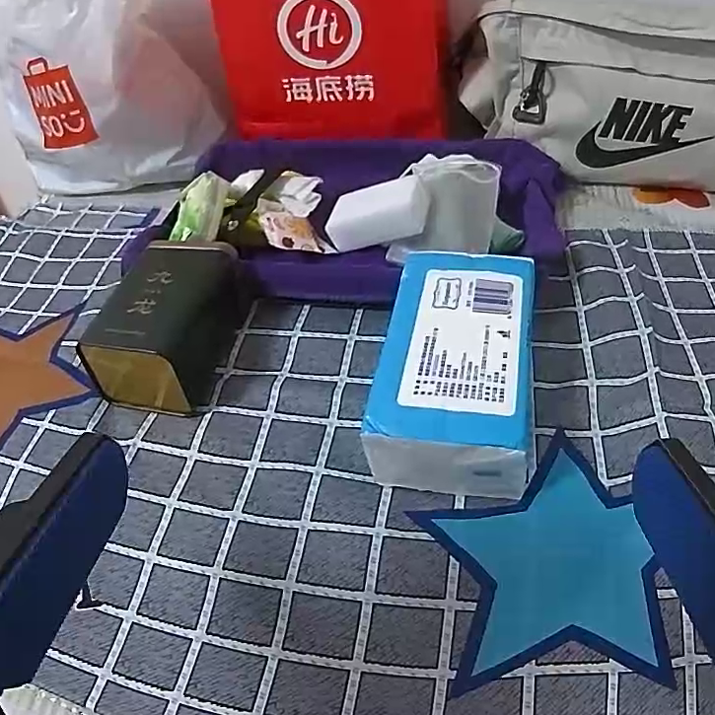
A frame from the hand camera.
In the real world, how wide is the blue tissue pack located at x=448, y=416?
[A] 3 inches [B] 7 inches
[A]
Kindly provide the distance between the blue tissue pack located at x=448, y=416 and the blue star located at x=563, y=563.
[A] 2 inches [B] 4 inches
[B]
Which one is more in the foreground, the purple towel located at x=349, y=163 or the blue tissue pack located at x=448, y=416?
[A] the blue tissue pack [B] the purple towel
[A]
